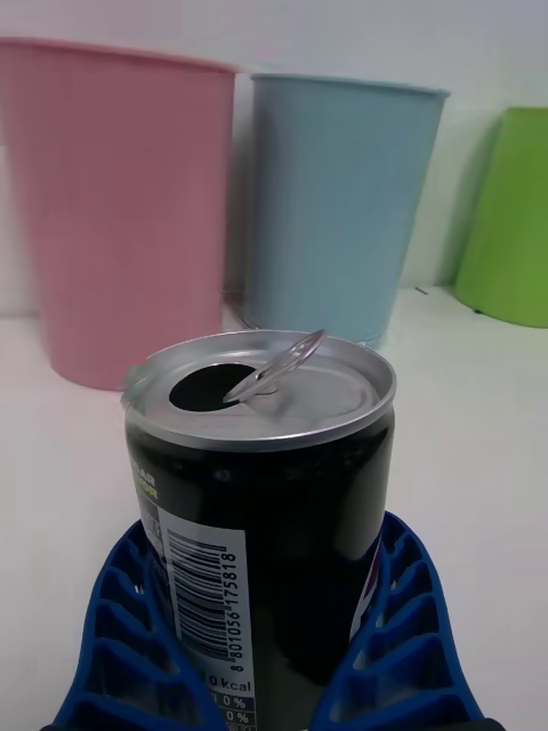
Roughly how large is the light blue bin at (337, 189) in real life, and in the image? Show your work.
True size: about 18.9 cm
Opposite edges: (326, 328), (351, 80)
Apparent size = sqrt((351 - 326)^2 + (328 - 80)^2) = 249 px
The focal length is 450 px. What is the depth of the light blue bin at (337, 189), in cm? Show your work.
Depth = focal length * true size / apparent size = 450 * 18.9 / 249 = 34.2 cm
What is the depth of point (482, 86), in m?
0.50
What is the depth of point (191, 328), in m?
0.35
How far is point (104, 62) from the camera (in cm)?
23.5
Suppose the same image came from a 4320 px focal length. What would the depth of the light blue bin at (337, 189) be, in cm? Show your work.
Depth = focal length * true size / apparent size = 4320 * 18.9 / 249 = 327.9 cm
